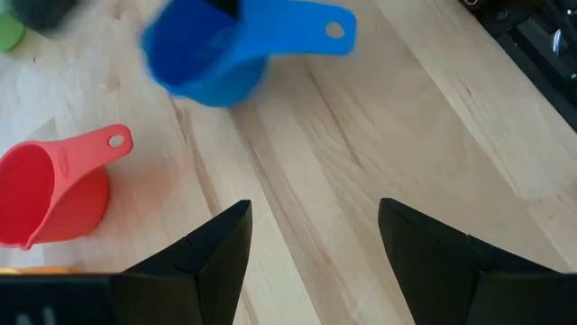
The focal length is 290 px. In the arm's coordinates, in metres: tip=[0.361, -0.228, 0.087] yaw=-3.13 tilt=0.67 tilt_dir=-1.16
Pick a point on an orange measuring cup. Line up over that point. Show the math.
Orange measuring cup: pixel (60, 176)
Going straight down, the gripper lands at: (347, 227)
Error right in the image ~ -0.200 m
Error up in the image ~ 0.038 m
Image right, in the arm's axes = (cos(yaw), sin(yaw)) = (cos(-3.13), sin(-3.13)) = (-1.000, -0.012)
Image up, in the arm's axes = (-sin(yaw), cos(yaw)) = (0.012, -1.000)
Move = error right * image right + error up * image up = -0.200 * (-1.000, -0.012) + 0.038 * (0.012, -1.000) = (0.200, -0.036) m
New position = tip + move = (0.361, -0.228) + (0.200, -0.036) = (0.561, -0.264) m
Distance to move = sqrt(0.200**2 + (-0.036)**2) = 0.203 m
Lined up to begin with (within 0.02 m)? 0.203 >= 0.02, so no
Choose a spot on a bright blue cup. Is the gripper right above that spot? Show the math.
Bright blue cup: pixel (209, 49)
Going straight down, the gripper lands at: (347, 227)
Error right in the image ~ -0.084 m
Error up in the image ~ 0.123 m
Image right, in the arm's axes = (cos(yaw), sin(yaw)) = (cos(-3.13), sin(-3.13)) = (-1.000, -0.012)
Image up, in the arm's axes = (-sin(yaw), cos(yaw)) = (0.012, -1.000)
Move = error right * image right + error up * image up = -0.084 * (-1.000, -0.012) + 0.123 * (0.012, -1.000) = (0.085, -0.122) m
New position = tip + move = (0.361, -0.228) + (0.085, -0.122) = (0.446, -0.350) m
Distance to move = sqrt(0.085**2 + (-0.122)**2) = 0.149 m
Lined up (within 0.02 m)? 0.149 >= 0.02, so no
